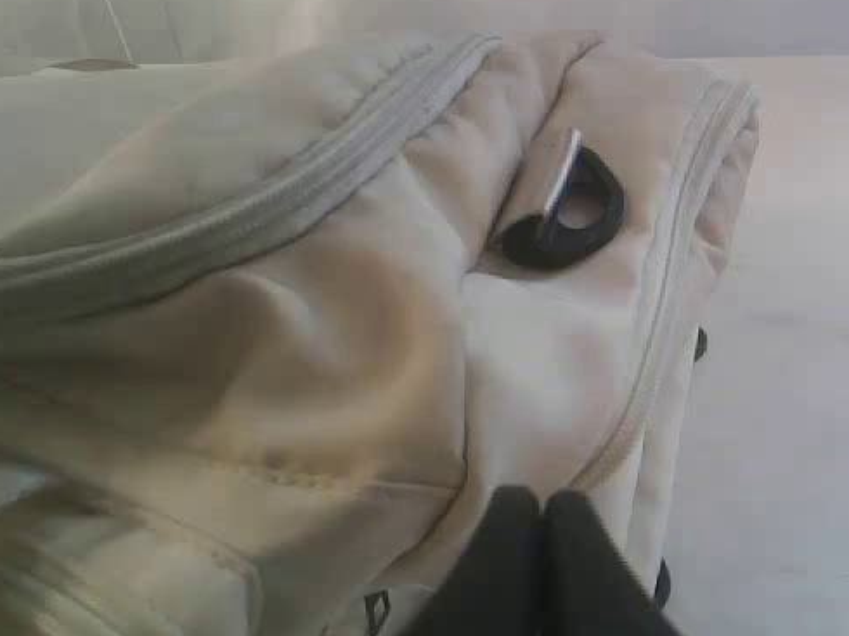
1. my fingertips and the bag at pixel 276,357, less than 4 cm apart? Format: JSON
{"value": false}
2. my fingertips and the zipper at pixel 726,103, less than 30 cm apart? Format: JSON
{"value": true}
